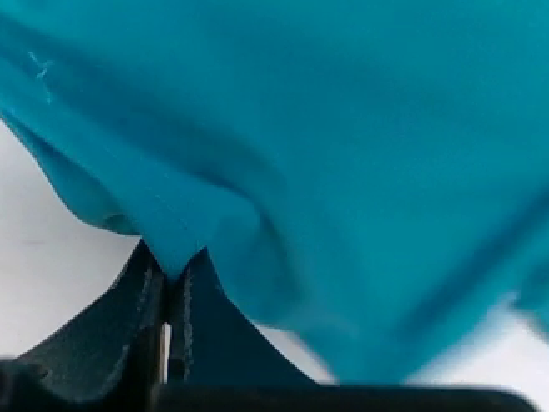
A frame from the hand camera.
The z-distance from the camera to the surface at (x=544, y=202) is 27.7 centimetres.
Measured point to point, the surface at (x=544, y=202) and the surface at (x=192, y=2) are 16.6 centimetres apart.
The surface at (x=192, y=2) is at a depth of 20.2 centimetres.
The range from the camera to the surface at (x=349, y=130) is 23.7 centimetres.
